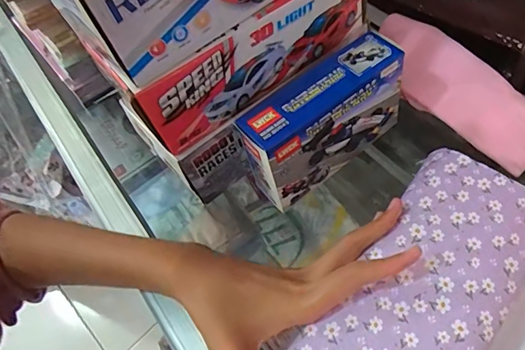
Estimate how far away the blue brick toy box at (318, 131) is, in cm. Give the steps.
Edge pixels: (252, 172), (404, 57)
Physical span ≈ 16.4 cm
Span in pixels = √((404 − 252)² + (172 − 57)²) = 191 px
Focal length ≈ 420 px
Depth = focal length × physical span ÷ span in pixels = 420 × 16.4 ÷ 191 = 36.1 cm
